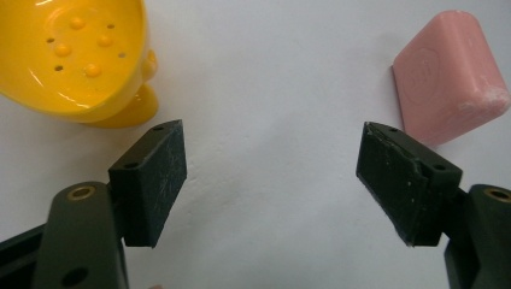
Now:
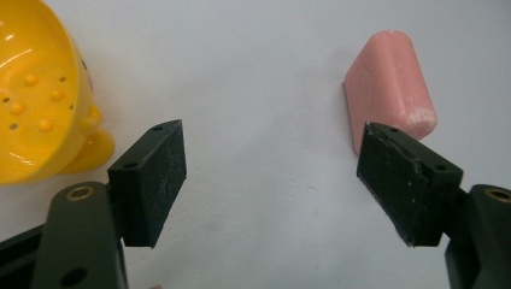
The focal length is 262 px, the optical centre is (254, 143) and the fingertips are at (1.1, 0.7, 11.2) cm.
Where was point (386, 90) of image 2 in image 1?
[456, 68]
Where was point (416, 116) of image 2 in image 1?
[492, 94]
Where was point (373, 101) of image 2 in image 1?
[436, 80]
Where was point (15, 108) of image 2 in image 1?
[61, 49]
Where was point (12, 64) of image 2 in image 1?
[58, 3]
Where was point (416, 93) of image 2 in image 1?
[489, 72]
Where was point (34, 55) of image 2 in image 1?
out of view
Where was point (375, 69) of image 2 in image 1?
[441, 47]
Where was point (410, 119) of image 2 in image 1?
[485, 97]
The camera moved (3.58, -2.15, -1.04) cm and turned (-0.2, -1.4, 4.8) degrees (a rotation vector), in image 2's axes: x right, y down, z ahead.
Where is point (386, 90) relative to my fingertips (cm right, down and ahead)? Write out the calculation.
Match in image 1: (456, 68)
Lens distortion: small
With the camera's turn undone = (456, 68) rotated by (0.2, 1.4, -4.8) degrees = (459, 48)
Parallax in x = 459 − 386 = 73 px
Pixels from centre = 459 − 254 = 205 px
Depth = (focal length × move right − pixels from centre × move ahead) ÷ parallax = (262 × 3.58 − 205 × (-1.04)) ÷ 73 = (937.96 − (-213.2)) ÷ 73 = 1151.16 ÷ 73 = 15.8 cm
Right of the camera = (x − centre x) × depth ÷ focal length = (386 − 254) × 15.8 ÷ 262 = 8.0 cm
Down from the camera = (y − centre y) × depth ÷ focal length = (90 − 143) × 15.8 ÷ 262 = -3.2 cm
Offset = (right, down, depth) − fingertips = (8.0, -3.2, 15.8) − (1.1, 0.7, 11.2) = (6.9, -3.9, 4.6) cm
Between the fingers? no
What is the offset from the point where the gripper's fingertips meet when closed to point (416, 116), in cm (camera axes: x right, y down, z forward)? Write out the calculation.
Match in image 1: (492, 94)
Lens distortion: small
With the camera's turn undone = (492, 94) rotated by (0.2, 1.4, -4.8) degrees = (499, 71)
Parallax in x = 499 − 416 = 83 px
Pixels from centre = 499 − 254 = 245 px
Depth = (focal length × move right − pixels from centre × move ahead) ÷ parallax = (262 × 3.58 − 245 × (-1.04)) ÷ 83 = (937.96 − (-254.8)) ÷ 83 = 1192.76 ÷ 83 = 14.4 cm
Right of the camera = (x − centre x) × depth ÷ focal length = (416 − 254) × 14.4 ÷ 262 = 8.9 cm
Down from the camera = (y − centre y) × depth ÷ focal length = (116 − 143) × 14.4 ÷ 262 = -1.5 cm
Offset = (right, down, depth) − fingertips = (8.9, -1.5, 14.4) − (1.1, 0.7, 11.2) = (7.8, -2.2, 3.2) cm
Between the fingers? no
